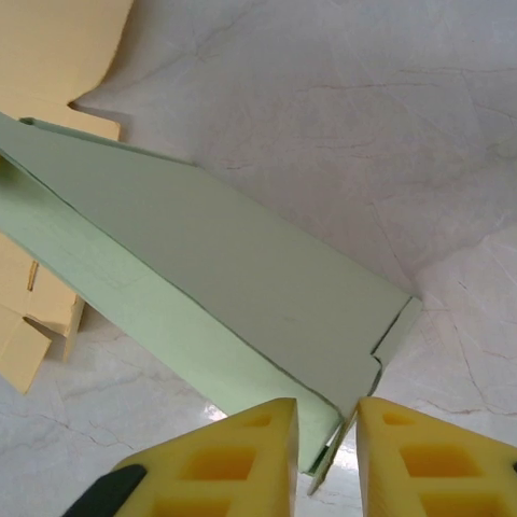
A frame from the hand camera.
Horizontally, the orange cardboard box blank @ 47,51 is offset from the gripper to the left.
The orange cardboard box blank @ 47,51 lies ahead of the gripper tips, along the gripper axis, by 0.234 m.
